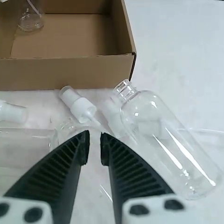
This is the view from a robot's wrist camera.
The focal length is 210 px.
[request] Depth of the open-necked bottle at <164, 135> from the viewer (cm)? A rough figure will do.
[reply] 24 centimeters.
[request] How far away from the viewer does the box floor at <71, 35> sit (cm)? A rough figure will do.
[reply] 32 centimeters.
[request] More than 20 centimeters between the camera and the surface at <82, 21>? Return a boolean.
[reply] True
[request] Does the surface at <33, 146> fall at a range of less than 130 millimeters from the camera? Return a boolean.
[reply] False
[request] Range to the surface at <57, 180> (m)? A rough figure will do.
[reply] 0.09 meters.
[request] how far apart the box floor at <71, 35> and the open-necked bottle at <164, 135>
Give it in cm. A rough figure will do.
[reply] 20 centimeters.
